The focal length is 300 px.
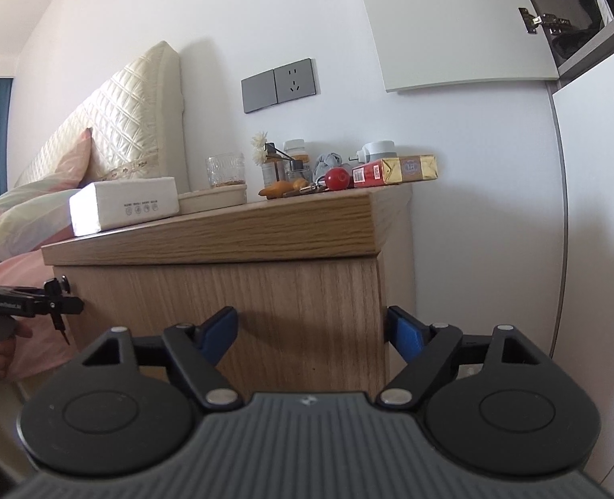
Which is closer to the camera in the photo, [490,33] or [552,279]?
[490,33]

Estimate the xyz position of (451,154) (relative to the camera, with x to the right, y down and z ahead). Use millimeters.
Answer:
(262, -170, 477)

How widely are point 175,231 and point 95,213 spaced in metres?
0.202

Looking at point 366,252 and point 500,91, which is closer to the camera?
point 366,252

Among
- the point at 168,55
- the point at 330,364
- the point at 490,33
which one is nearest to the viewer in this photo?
the point at 330,364

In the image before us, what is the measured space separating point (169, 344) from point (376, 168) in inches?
8.24

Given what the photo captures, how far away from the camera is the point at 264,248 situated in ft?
0.453

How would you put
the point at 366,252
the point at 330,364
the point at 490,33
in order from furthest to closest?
the point at 490,33, the point at 330,364, the point at 366,252

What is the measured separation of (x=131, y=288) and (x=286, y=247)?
5.75 inches

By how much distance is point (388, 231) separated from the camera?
5.50 inches

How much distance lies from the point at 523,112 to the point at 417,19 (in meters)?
0.262

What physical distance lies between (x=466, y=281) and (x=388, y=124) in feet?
1.105

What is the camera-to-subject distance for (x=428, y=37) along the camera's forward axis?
412 millimetres

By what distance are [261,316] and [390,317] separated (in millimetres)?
67

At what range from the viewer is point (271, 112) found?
0.588 m

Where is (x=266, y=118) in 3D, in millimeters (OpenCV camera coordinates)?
(-87, -283, 595)

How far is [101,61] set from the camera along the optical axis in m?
0.774

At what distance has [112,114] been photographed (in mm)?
608

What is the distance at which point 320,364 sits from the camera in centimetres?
14.9

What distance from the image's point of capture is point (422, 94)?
1.534 ft

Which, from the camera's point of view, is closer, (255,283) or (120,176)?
(255,283)

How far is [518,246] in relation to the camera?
462mm

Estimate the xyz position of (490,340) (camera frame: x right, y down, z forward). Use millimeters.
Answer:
(58, 29, 79)
